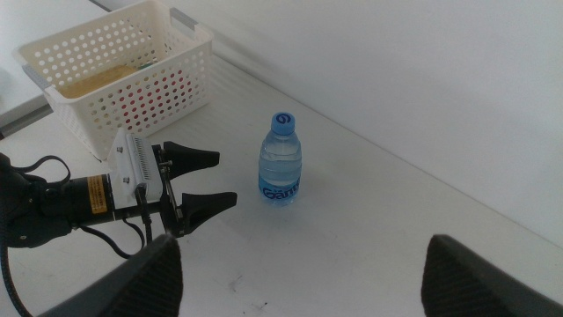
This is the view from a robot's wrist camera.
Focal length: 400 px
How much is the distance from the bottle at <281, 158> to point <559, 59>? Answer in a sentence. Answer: The actual distance between the bottle at <281, 158> and point <559, 59> is close to 14.0 inches.
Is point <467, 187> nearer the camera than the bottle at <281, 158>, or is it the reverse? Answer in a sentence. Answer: The nearer to the camera, of point <467, 187> and the bottle at <281, 158>, is the bottle at <281, 158>.
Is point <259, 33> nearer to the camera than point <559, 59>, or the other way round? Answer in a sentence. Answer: Weighing point <559, 59> against point <259, 33> for camera distance, the nearer is point <559, 59>.
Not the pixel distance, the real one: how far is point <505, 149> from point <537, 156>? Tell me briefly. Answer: The straight-line distance between point <505, 149> and point <537, 156> is 1.6 inches.
